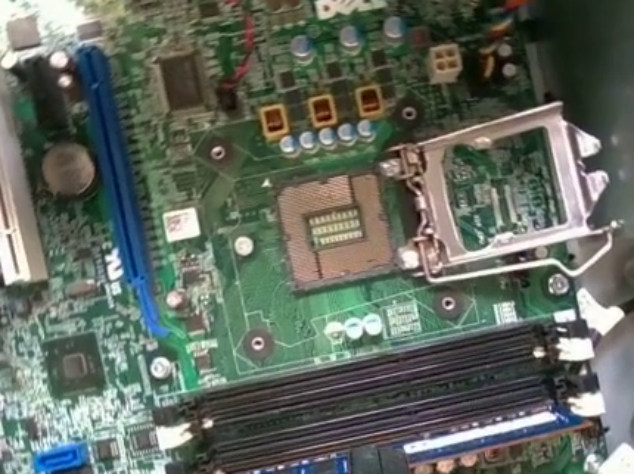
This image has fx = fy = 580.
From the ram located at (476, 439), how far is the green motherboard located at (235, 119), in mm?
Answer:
148 mm
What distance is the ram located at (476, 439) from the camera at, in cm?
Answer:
19.8 cm
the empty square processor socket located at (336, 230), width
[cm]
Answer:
4.0 cm
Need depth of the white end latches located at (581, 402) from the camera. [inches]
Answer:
8.3 in
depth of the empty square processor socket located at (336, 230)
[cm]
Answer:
22.6 cm
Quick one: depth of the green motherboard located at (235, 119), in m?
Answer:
0.225 m
